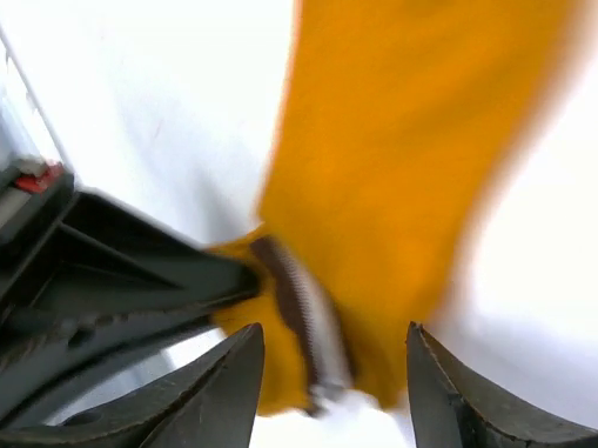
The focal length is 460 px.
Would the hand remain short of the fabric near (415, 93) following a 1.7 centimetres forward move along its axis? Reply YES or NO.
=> YES
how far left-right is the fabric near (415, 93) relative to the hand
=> 1 inch to the right
